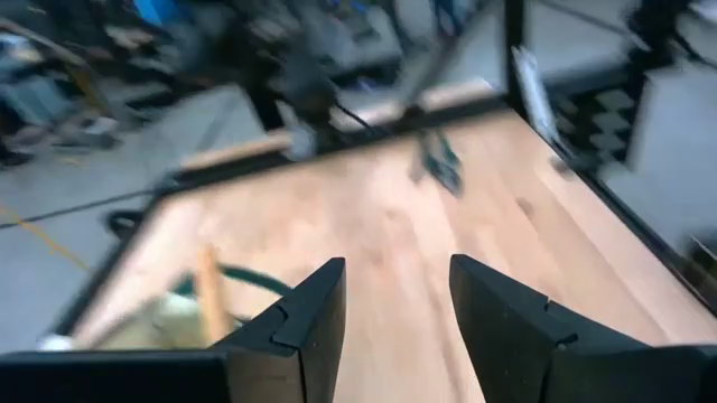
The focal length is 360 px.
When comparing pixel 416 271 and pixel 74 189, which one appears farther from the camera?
pixel 74 189

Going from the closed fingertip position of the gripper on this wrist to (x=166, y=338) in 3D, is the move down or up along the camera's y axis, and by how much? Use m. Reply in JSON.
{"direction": "down", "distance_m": 0.088}

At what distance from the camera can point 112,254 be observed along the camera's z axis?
1.966 ft

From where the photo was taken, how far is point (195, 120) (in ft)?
12.917

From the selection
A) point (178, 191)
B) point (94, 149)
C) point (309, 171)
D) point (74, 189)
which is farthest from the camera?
point (94, 149)

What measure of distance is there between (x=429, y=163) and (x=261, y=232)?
0.291 metres

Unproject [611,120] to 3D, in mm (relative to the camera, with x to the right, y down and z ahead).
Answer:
(463, -158, 665)

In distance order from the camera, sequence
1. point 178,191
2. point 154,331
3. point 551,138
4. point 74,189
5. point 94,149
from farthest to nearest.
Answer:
point 94,149 → point 74,189 → point 178,191 → point 551,138 → point 154,331

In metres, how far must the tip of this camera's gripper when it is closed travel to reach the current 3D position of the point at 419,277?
0.324

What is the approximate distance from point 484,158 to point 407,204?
154 mm

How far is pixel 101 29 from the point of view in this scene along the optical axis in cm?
91.2

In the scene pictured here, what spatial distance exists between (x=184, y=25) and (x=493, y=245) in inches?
15.92

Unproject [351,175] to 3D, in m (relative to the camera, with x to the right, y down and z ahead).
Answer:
(-0.018, -0.053, 0.636)

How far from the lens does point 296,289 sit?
0.272ft

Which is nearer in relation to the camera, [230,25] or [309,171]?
[230,25]

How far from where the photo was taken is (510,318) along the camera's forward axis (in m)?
0.070

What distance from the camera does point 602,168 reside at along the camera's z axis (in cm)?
49.0

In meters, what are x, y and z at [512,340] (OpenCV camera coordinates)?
(0.030, 0.027, 0.071)

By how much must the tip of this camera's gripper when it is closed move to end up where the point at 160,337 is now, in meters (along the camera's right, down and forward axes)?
(-0.170, 0.087, 0.178)

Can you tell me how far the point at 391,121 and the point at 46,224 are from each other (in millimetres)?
3343

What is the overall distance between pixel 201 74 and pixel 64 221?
328.5cm

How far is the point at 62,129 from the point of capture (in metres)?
4.100

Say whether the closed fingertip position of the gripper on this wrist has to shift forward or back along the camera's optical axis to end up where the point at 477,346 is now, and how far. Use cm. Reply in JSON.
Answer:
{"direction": "back", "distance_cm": 2.2}

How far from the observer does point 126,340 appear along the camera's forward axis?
0.911ft

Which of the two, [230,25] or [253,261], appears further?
[253,261]

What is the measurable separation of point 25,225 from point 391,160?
3612 mm

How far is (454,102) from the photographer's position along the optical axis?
725mm
